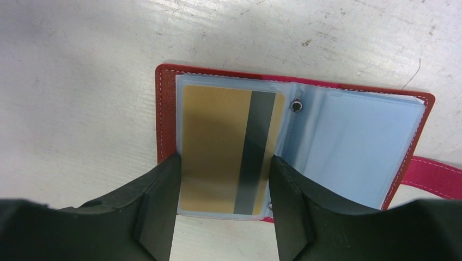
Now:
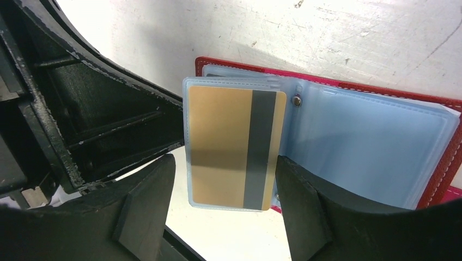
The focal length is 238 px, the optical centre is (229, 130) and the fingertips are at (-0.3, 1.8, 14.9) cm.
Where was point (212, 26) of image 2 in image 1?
[196, 55]
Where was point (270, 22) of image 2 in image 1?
[274, 57]
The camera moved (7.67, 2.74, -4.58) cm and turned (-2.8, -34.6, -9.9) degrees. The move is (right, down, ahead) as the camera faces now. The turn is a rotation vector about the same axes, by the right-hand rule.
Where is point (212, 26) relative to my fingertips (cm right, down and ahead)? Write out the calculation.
Match in image 1: (196, 55)
Lens distortion: small
Corrected for the turn = (196, 55) rotated by (2.8, 34.6, 9.9) degrees = (367, 40)
Shift in x = 367 - 212 = 155 px
Pixels from centre = 367 - 229 = 138 px
Depth = (focal length * move right - pixels from centre * move ahead) / shift = (238 * 7.67 - 138 * (-4.58)) / 155 = (1825.46 - (-632.04)) / 155 = 2457.5 / 155 = 15.9 cm
Right of the camera = (x - centre x) * depth / focal length = (212 - 229) * 15.9 / 238 = -1.1 cm
Down from the camera = (y - centre y) * depth / focal length = (26 - 130) * 15.9 / 238 = -6.9 cm
From the fingertips = (right, down, depth) - fingertips = (-1.1, -6.9, 15.9) - (-0.3, 1.8, 14.9) = (-0.8, -8.7, 1.0) cm
Is that point where the fingertips would close? no
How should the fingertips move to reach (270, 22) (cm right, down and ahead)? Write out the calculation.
Match in image 1: (274, 57)
Lens distortion: small
Corrected for the turn = (274, 57) rotated by (2.8, 34.6, 9.9) degrees = (495, 39)
Shift in x = 495 - 270 = 225 px
Pixels from centre = 495 - 229 = 266 px
Depth = (focal length * move right - pixels from centre * move ahead) / shift = (238 * 7.67 - 266 * (-4.58)) / 225 = (1825.46 - (-1218.28)) / 225 = 3043.74 / 225 = 13.5 cm
Right of the camera = (x - centre x) * depth / focal length = (270 - 229) * 13.5 / 238 = 2.3 cm
Down from the camera = (y - centre y) * depth / focal length = (22 - 130) * 13.5 / 238 = -6.1 cm
From the fingertips = (right, down, depth) - fingertips = (2.3, -6.1, 13.5) - (-0.3, 1.8, 14.9) = (2.6, -7.9, -1.4) cm
Is that point where the fingertips would close? no
